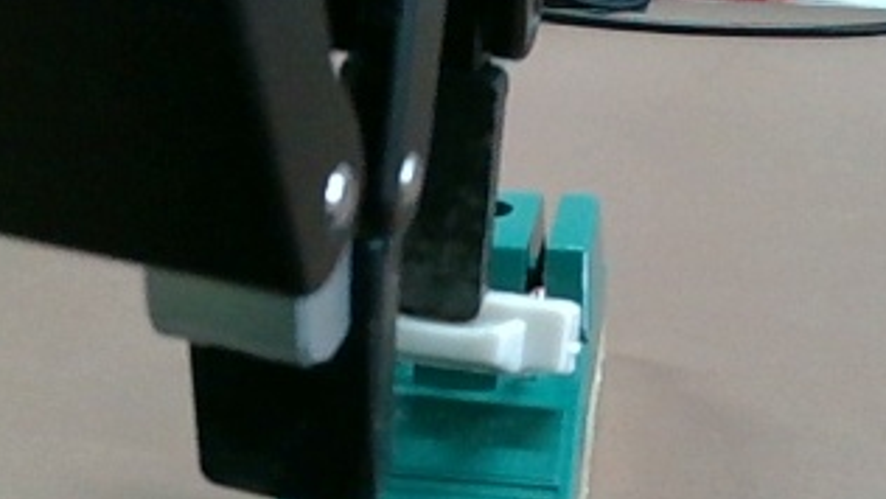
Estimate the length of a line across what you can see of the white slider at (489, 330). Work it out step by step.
Actual size ≈ 1.2 cm
Opposite edges: (489, 292), (489, 368)
Apparent size = 368 − 292 = 76 px
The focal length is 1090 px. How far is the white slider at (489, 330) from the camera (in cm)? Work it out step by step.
Distance = focal length × actual size / apparent size = 1090 × 1.2 / 76 = 17.2 cm
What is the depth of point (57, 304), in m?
0.275
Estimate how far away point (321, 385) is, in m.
0.124
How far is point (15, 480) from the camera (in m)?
0.211
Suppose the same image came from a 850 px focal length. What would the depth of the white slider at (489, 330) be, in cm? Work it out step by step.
Distance = focal length × actual size / apparent size = 850 × 1.2 / 76 = 13.4 cm
